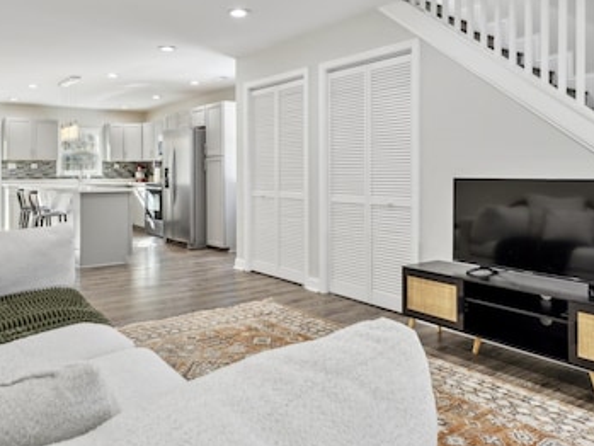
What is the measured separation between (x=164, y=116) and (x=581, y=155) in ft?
26.2

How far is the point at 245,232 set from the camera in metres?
5.85

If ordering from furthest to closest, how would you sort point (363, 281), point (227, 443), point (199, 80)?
point (199, 80) > point (363, 281) > point (227, 443)

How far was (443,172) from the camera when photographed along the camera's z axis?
3871 millimetres

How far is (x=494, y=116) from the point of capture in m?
3.55

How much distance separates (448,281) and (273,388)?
9.31 feet

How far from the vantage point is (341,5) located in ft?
13.2

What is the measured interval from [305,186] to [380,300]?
1.32m

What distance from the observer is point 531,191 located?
10.5 ft

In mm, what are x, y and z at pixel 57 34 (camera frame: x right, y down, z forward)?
(-2296, -1799, 4488)

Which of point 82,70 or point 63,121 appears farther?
point 63,121

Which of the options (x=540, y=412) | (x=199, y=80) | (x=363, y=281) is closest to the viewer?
(x=540, y=412)

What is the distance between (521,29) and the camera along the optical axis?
3.91 m

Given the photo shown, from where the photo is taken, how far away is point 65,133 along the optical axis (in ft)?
28.8

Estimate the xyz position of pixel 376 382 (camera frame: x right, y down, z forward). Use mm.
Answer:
(117, 241, 813)

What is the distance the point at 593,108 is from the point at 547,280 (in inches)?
42.1

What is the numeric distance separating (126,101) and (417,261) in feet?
21.7

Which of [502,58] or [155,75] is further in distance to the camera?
[155,75]

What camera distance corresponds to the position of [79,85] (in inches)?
280

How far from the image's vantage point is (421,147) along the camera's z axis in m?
4.00

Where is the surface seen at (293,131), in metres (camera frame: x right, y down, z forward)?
(-0.05, -0.94, 5.18)

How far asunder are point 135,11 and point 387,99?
2193mm
